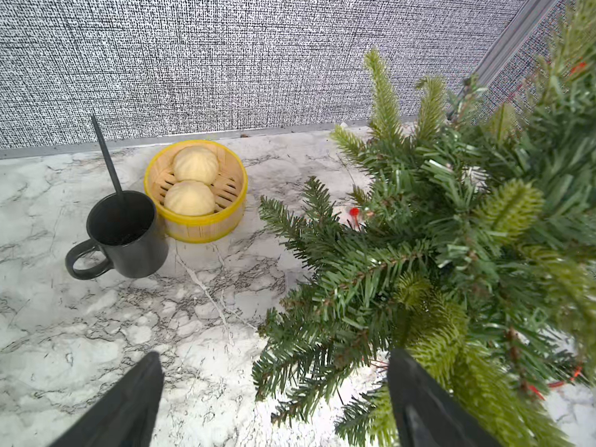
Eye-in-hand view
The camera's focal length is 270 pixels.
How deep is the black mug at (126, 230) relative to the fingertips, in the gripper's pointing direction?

27.4cm

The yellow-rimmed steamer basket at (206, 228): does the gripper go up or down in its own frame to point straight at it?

down

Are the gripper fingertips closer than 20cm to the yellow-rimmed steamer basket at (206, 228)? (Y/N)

N

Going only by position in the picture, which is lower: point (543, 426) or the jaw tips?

point (543, 426)

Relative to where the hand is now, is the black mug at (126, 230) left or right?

left

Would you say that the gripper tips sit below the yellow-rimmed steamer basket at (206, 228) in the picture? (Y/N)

Y

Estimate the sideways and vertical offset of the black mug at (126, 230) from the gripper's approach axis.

left 20.8cm / down 11.2cm

